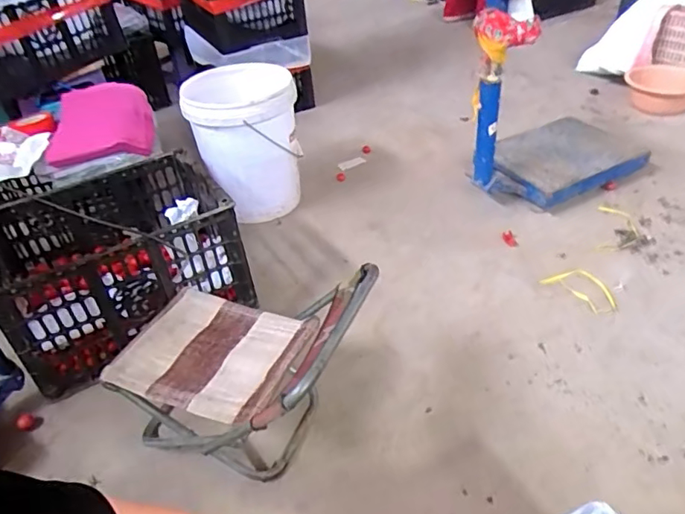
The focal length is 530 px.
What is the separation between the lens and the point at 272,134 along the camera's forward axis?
1.383 m

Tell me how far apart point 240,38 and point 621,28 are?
1.437m

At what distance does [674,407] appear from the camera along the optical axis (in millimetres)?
955

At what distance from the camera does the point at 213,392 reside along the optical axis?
837mm

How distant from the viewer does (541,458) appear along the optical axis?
91.0 cm

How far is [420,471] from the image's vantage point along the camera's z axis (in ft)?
3.000

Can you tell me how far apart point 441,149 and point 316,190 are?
17.63 inches

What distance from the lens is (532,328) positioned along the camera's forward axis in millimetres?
1130

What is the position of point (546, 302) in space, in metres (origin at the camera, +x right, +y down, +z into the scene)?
(0.453, 0.102, 1.182)

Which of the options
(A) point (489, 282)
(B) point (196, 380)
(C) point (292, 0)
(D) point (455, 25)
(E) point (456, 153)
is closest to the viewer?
(B) point (196, 380)

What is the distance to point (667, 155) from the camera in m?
1.653

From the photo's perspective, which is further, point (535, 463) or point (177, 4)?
point (177, 4)

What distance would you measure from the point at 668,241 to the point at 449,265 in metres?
0.557

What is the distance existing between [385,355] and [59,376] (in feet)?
2.142

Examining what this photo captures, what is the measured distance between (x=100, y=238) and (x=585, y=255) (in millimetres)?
1184

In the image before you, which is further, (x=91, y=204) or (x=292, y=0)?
(x=292, y=0)

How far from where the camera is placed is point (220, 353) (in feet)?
2.975

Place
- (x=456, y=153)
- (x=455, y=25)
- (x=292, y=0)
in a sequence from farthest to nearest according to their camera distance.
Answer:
(x=455, y=25), (x=292, y=0), (x=456, y=153)

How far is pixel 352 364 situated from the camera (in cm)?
105.9

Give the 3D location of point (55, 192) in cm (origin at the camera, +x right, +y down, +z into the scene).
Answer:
(-68.1, -15.3, 126.0)

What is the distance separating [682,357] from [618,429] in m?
0.227

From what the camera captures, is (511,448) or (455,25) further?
(455,25)

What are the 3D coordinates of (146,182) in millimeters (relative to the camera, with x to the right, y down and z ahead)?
(-487, -184, 1317)
